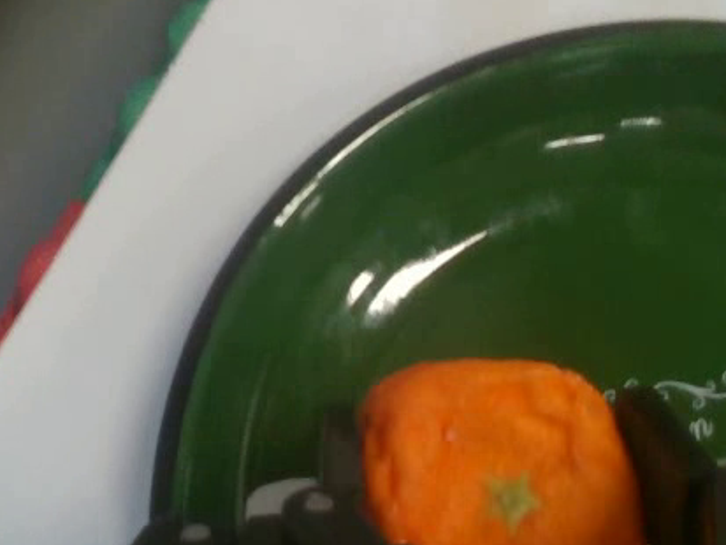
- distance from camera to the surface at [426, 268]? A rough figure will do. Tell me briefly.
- 264 mm.
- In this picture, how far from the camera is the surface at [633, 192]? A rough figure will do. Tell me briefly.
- The camera is 269 mm from the surface at [633, 192].
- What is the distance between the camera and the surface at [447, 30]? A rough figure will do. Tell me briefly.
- 293 mm or so.
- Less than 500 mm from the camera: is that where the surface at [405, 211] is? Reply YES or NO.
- YES
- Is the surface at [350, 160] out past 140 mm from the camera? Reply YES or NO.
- YES
